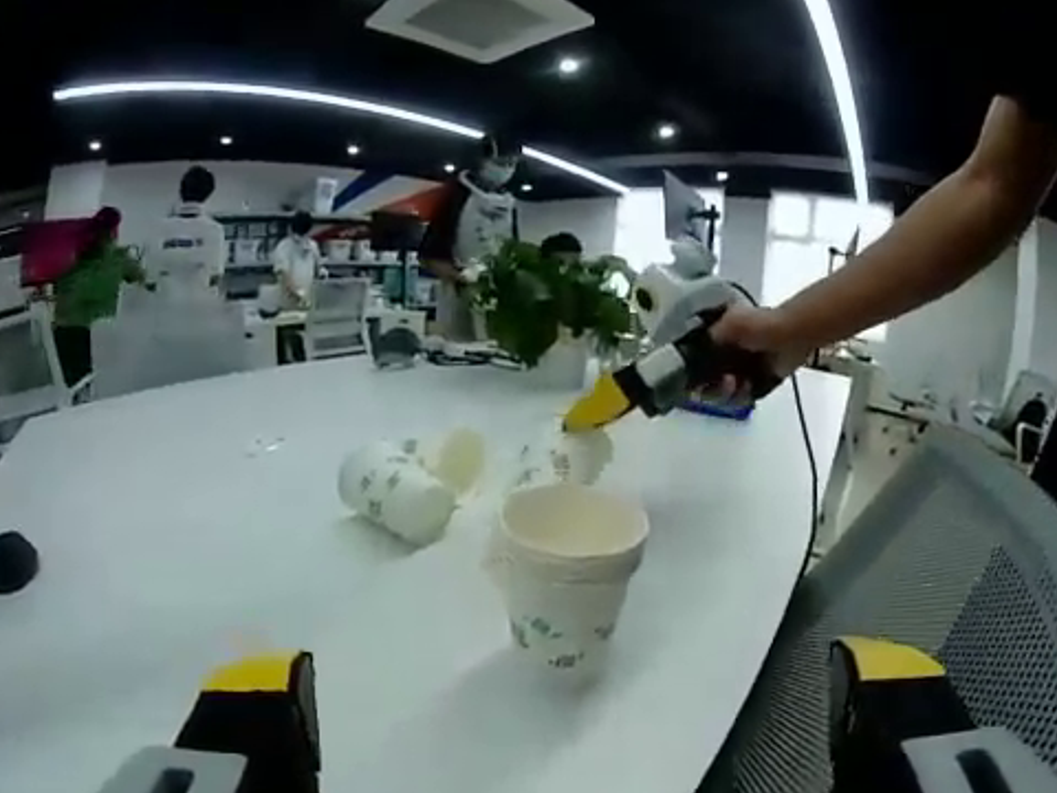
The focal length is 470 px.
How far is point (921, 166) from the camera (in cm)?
315.0
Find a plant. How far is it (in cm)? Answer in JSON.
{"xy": [531, 294], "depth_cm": 82.6}
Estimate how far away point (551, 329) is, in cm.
89.1
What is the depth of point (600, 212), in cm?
593.0
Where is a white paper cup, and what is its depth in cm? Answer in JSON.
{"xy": [386, 485], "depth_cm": 34.4}
